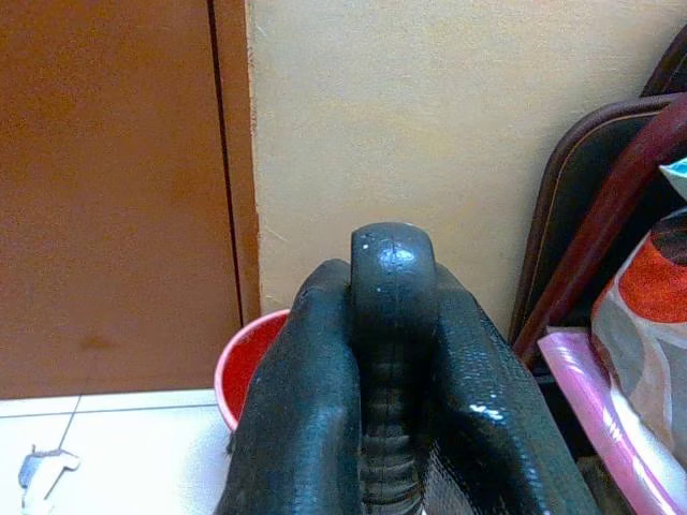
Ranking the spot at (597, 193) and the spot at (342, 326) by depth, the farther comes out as the spot at (597, 193).
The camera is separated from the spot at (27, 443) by 32 inches.
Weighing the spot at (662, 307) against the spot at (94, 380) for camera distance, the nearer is the spot at (662, 307).
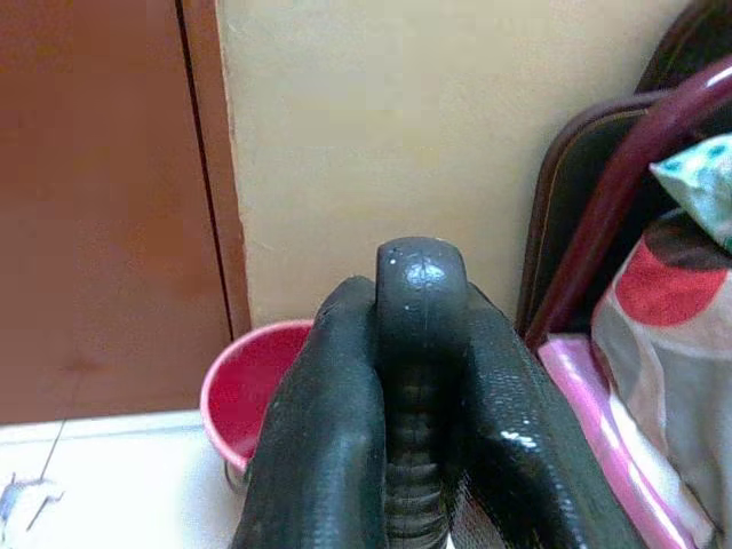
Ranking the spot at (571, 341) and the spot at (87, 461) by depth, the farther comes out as the spot at (87, 461).
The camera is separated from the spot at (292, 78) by 22 inches.
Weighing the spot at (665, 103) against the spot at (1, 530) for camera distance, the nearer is the spot at (665, 103).
